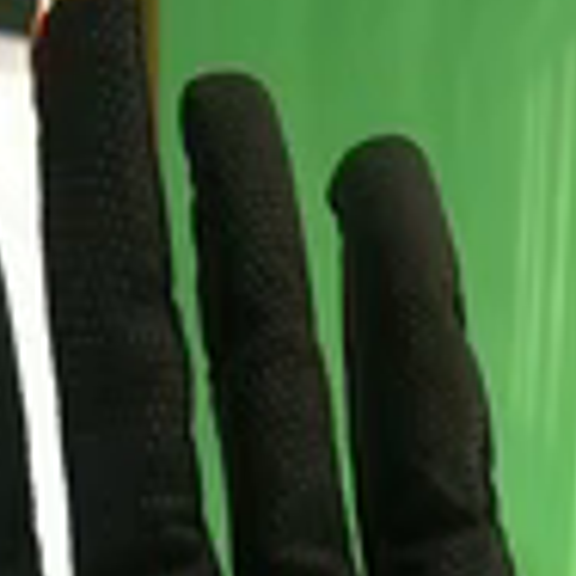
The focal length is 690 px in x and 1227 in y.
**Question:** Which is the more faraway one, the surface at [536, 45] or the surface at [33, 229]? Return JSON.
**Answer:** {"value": "surface at [536, 45]"}

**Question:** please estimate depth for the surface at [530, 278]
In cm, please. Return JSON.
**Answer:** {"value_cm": 118.8}

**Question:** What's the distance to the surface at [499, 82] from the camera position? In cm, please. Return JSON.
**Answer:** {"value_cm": 117.6}

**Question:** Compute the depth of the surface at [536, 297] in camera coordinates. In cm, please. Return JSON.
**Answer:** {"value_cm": 118.8}

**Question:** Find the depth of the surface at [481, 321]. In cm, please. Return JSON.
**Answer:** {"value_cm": 121.0}

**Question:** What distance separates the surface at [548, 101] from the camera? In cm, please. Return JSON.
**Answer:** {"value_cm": 116.0}

